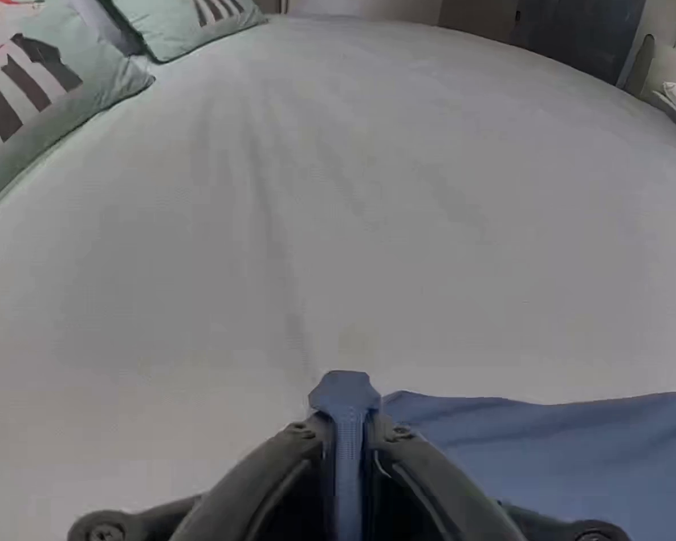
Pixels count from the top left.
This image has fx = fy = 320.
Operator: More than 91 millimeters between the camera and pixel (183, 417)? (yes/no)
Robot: Yes.
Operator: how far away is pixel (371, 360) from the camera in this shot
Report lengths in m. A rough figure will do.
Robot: 0.14 meters.
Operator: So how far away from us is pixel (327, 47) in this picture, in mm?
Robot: 492 millimeters.
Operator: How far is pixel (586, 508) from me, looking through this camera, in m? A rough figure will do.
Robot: 0.09 meters.
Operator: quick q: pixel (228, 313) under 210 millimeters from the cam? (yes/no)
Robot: Yes.
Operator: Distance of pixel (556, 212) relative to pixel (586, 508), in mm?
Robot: 205 millimeters.
